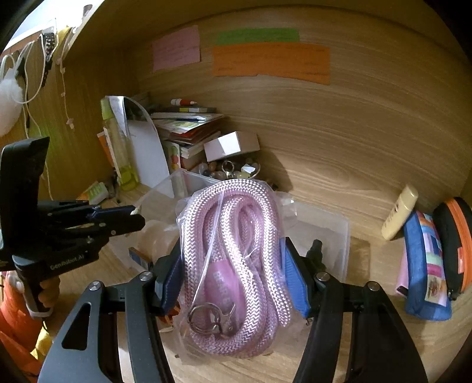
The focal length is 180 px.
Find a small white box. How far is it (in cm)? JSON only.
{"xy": [236, 143], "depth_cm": 27.0}
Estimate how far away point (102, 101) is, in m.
0.253
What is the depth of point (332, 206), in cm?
31.1
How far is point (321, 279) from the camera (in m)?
0.070
